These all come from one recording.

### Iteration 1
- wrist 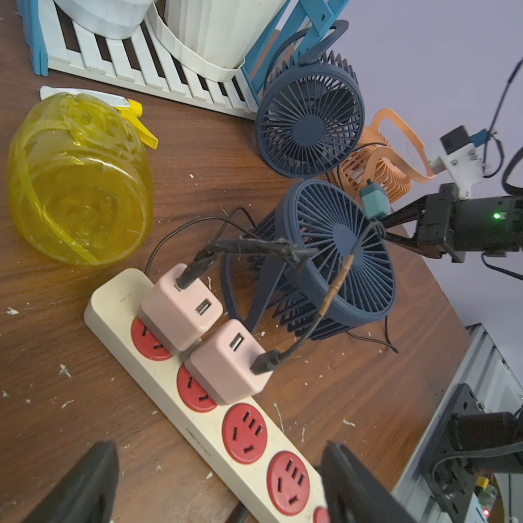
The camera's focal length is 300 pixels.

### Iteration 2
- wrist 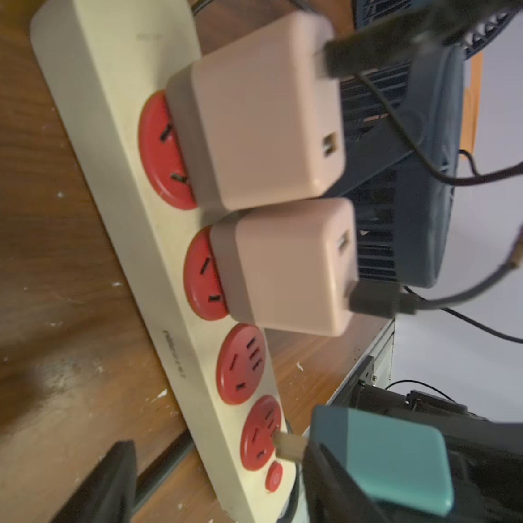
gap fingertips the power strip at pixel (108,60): 0.115 metres

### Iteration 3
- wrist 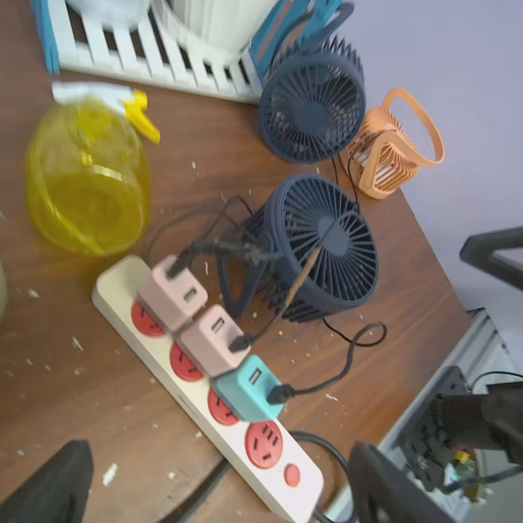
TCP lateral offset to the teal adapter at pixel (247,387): right 0.021 metres
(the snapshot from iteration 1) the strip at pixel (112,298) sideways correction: left 0.073 metres

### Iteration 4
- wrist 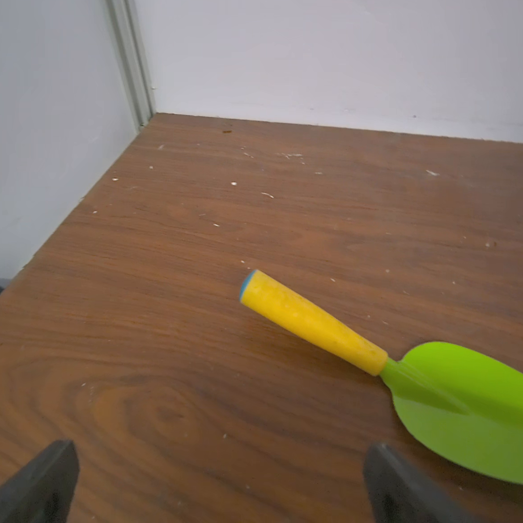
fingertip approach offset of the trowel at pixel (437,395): 0.078 metres
